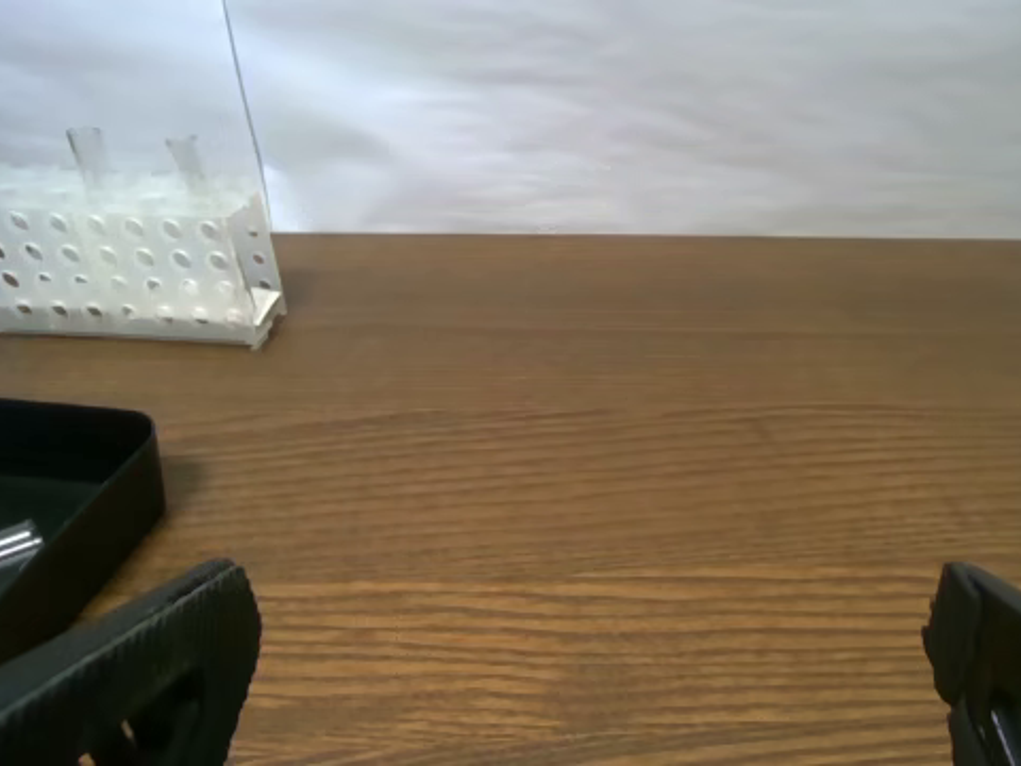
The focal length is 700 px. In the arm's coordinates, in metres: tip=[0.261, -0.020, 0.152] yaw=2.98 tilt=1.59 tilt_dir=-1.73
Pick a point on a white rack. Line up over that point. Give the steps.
White rack: at (126, 269)
Where the gripper would land: below the image
Gap right in the image ≈ -0.298 m
Gap up in the image ≈ 0.301 m
Image right, in the arm's axes = (cos(yaw), sin(yaw)) = (cos(2.98), sin(2.98)) = (-0.987, 0.161)
Image up, in the arm's axes = (-sin(yaw), cos(yaw)) = (-0.161, -0.987)
Move = gap right × image right + gap up × image up = -0.298 × (-0.987, 0.161) + 0.301 × (-0.161, -0.987) = (0.246, -0.345) m
New position = tip + move = (0.261, -0.020) + (0.246, -0.345) = (0.507, -0.365) m
Length of the move = √(0.246² + (-0.345)²) = 0.424 m
Lined up before moving (within 0.02 m)? 0.424 ≥ 0.02, so no
